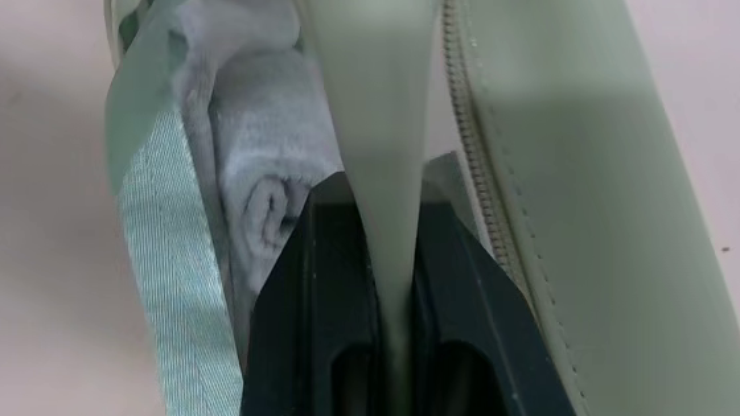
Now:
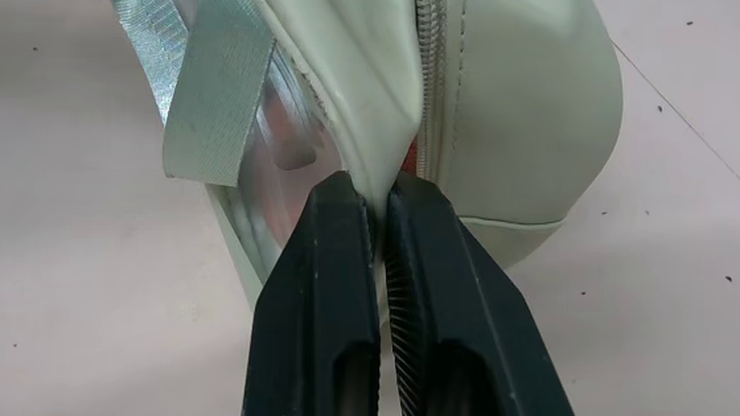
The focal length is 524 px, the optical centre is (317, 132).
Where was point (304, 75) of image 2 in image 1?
out of view
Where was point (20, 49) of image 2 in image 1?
out of view
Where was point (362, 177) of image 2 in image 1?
moved
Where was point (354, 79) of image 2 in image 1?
out of view
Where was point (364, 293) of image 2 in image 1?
on the gripper
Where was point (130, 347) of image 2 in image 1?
out of view
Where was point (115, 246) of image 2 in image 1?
[55, 391]
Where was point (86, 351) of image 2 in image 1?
out of view
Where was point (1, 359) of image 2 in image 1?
out of view
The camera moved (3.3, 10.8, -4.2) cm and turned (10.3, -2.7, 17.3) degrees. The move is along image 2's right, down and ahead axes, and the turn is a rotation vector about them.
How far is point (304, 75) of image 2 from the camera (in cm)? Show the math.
Same point in image 1: out of view, so can't triangulate
Estimated depth ≈ 8.5 cm
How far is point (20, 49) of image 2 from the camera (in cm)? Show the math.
Same point in image 1: out of view, so can't triangulate
Estimated depth ≈ 27.5 cm
